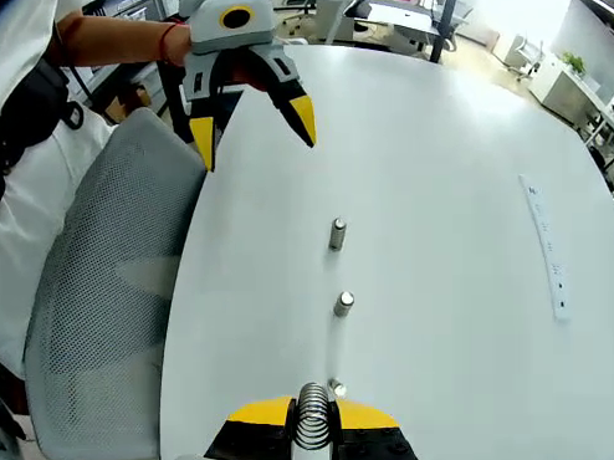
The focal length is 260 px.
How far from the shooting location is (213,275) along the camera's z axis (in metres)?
0.305

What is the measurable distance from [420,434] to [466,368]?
97 millimetres

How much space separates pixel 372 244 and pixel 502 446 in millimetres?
342

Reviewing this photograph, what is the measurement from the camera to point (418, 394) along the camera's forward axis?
233 millimetres

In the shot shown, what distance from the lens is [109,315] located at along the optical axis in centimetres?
23.1

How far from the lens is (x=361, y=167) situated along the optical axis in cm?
38.5

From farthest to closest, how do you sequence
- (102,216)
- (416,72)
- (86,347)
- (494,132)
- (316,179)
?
1. (416,72)
2. (494,132)
3. (316,179)
4. (102,216)
5. (86,347)

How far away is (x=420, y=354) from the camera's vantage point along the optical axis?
25.5cm

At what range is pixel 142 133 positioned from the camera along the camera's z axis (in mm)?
292

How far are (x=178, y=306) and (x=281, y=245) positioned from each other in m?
0.150

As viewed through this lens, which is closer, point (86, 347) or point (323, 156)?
point (86, 347)

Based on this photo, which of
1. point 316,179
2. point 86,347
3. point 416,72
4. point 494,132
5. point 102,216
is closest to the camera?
point 86,347

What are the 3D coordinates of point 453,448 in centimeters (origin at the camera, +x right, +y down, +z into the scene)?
(17.8, 24.7, 19.4)

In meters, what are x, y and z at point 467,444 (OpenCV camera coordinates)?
(0.201, 0.248, 0.194)

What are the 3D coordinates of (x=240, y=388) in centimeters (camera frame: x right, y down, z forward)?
(-7.3, 16.9, 24.1)

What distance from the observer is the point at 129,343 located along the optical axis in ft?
0.795

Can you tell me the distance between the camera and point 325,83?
50.8 centimetres

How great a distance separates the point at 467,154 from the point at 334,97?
27.4 centimetres

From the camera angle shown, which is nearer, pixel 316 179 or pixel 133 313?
pixel 133 313

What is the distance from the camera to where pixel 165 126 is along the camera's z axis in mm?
322

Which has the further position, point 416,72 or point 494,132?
point 416,72

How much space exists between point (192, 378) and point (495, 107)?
86.1 centimetres

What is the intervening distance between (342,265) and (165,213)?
0.250 meters
